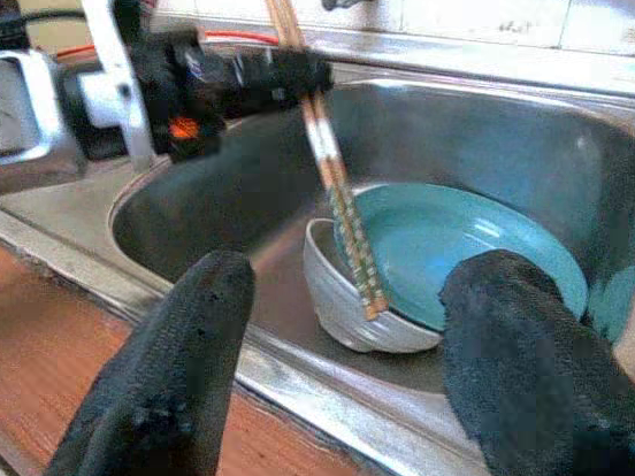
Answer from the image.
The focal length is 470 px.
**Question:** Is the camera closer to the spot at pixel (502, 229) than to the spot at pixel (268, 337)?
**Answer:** no

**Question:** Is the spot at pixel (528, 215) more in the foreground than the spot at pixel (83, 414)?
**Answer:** no

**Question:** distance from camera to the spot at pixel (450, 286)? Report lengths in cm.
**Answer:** 9.6 centimetres

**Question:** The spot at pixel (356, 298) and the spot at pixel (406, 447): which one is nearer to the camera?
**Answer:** the spot at pixel (406, 447)

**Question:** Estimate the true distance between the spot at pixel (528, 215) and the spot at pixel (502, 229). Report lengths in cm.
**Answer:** 3.2 centimetres

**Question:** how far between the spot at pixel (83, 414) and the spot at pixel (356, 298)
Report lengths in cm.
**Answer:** 30.4 centimetres

